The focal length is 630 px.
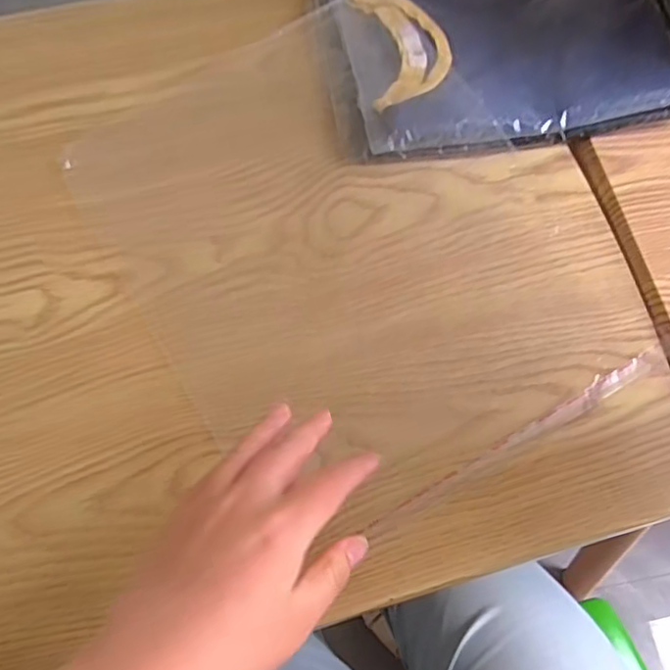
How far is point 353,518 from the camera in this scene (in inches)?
15.01

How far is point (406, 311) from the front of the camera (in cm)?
45.8

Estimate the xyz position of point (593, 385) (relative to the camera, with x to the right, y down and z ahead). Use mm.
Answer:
(178, 36, 420)

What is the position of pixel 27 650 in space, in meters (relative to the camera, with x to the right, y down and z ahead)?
(-0.175, 0.181, 0.349)

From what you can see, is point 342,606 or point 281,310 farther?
point 281,310

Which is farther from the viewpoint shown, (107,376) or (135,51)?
(135,51)

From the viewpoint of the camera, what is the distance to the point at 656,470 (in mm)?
386

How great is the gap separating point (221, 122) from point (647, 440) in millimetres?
404

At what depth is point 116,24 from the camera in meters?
0.647

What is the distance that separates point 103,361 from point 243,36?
33.1 centimetres

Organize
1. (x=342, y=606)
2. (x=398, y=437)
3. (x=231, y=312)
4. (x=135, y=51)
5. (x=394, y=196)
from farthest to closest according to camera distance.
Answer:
(x=135, y=51), (x=394, y=196), (x=231, y=312), (x=398, y=437), (x=342, y=606)

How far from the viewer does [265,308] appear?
1.525 feet

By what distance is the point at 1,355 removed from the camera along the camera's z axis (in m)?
0.453

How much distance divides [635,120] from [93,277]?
438mm

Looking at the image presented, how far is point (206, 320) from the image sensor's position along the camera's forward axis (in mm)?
458

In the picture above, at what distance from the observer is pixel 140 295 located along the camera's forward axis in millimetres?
473

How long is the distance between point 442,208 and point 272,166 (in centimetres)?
13.6

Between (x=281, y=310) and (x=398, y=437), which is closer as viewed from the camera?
(x=398, y=437)

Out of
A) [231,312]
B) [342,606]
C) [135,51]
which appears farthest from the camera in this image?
[135,51]

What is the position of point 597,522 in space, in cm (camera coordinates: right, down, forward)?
(16.5, 11.8, 36.9)

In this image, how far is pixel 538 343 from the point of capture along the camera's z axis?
17.38 inches

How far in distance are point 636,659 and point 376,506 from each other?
0.429 meters

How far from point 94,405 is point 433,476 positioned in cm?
22.9
